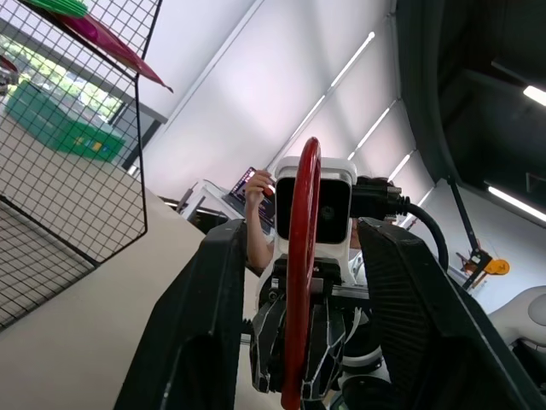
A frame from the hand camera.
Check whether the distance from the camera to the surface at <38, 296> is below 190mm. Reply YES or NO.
NO

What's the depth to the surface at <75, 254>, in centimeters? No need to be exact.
roughly 38cm

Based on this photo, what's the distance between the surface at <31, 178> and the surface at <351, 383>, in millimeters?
roughly 481mm

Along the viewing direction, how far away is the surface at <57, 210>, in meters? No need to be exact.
roughly 0.43m

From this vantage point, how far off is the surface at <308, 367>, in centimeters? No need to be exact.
roughly 9cm

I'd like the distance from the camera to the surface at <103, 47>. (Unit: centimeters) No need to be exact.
roughly 24cm

